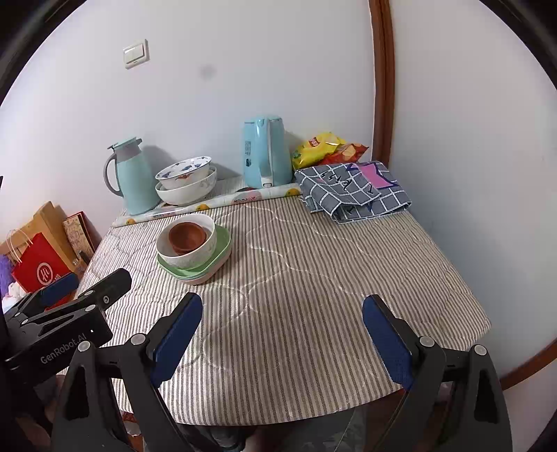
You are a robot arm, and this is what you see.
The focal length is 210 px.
What does the teal kettle measure across in cm? No need to be exact. -> 13 centimetres.
closer one? the teal thermos jug / the white bowl -> The white bowl.
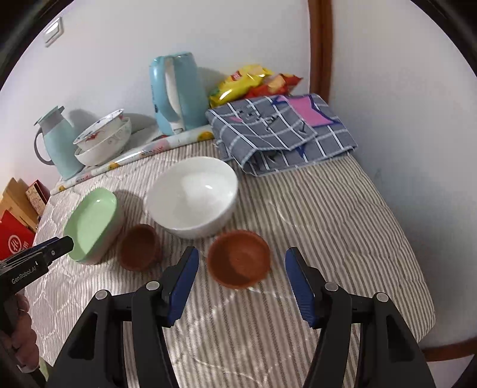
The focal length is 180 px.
What does the small brown bowl @ column 238, row 258 measure across in cm? No need to be exact. -> 7 centimetres.
